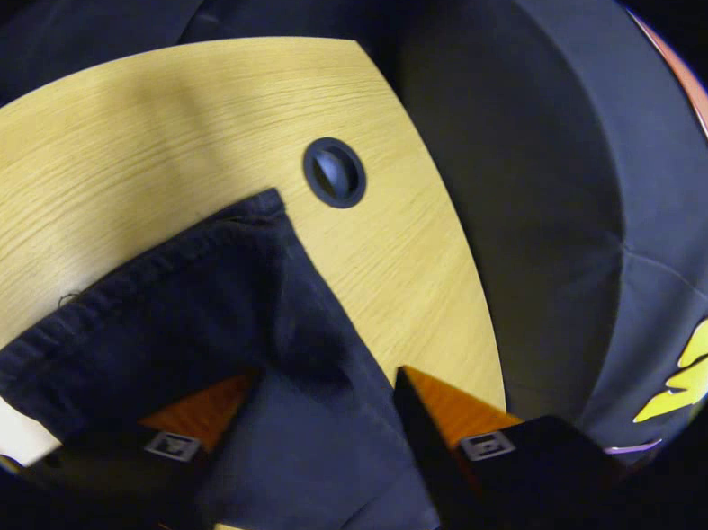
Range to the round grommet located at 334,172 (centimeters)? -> 19.1
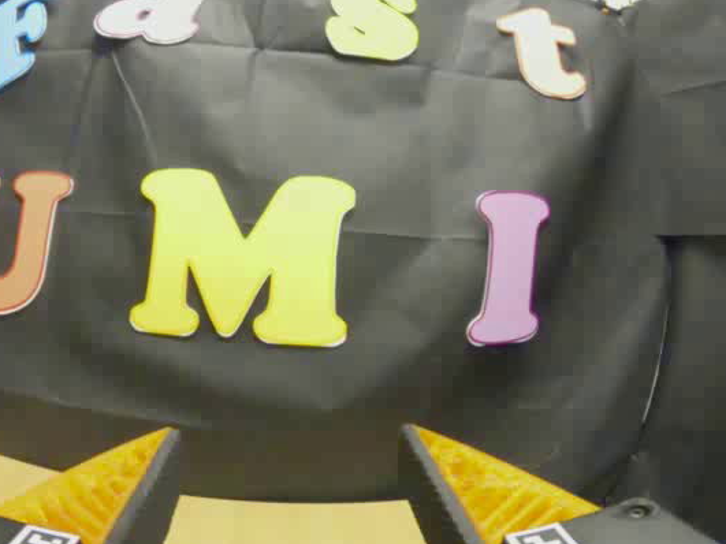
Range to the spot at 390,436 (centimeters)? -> 71.6
